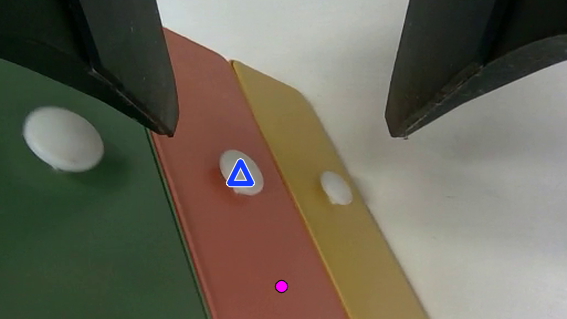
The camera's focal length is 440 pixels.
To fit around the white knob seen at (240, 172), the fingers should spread 21mm.
